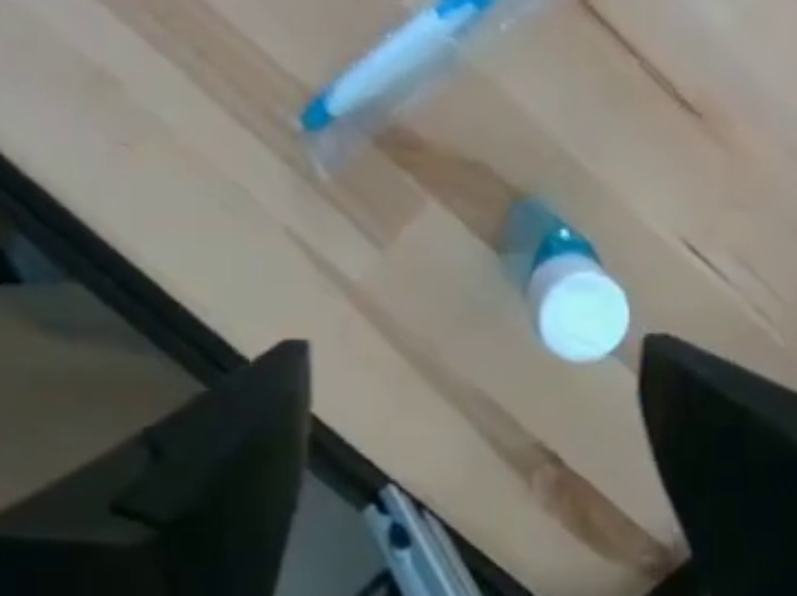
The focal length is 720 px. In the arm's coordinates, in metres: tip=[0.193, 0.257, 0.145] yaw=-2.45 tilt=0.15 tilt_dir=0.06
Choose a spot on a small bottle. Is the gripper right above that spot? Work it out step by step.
Small bottle: at (566, 294)
Where the gripper would land: (507, 186)
Error right in the picture ≈ 0.016 m
Error up in the picture ≈ -0.009 m
Picture right, in the arm's axes = (cos(yaw), sin(yaw)) = (cos(-2.45), sin(-2.45)) = (-0.770, -0.638)
Picture up, in the arm's axes = (-sin(yaw), cos(yaw)) = (0.638, -0.770)
Move = error right × picture right + error up × picture up = 0.016 × (-0.770, -0.638) + (-0.009) × (0.638, -0.770) = (-0.018, -0.003) m
Goal = tip + move = (0.193, 0.257) + (-0.018, -0.003) = (0.175, 0.254) m
Distance to move = √((-0.018)² + (-0.003)²) = 0.018 m
Lined up (within 0.02 m)? 0.018 < 0.02, so yes
